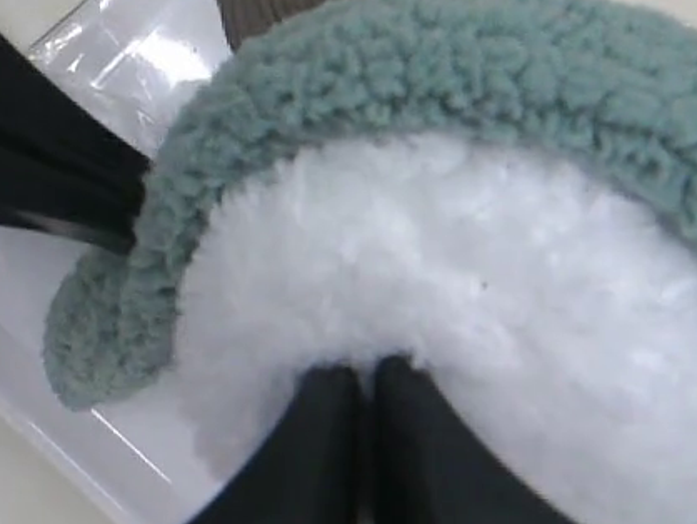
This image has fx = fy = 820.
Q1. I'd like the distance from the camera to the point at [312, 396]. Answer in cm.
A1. The point at [312, 396] sits about 10.3 cm away.

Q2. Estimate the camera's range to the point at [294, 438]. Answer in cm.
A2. Approximately 9.2 cm.

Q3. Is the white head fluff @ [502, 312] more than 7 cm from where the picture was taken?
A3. yes

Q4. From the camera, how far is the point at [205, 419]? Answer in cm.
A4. 13.7 cm, roughly.

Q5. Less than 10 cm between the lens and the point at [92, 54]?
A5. no

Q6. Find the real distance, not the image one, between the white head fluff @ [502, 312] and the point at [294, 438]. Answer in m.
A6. I get 0.037 m.

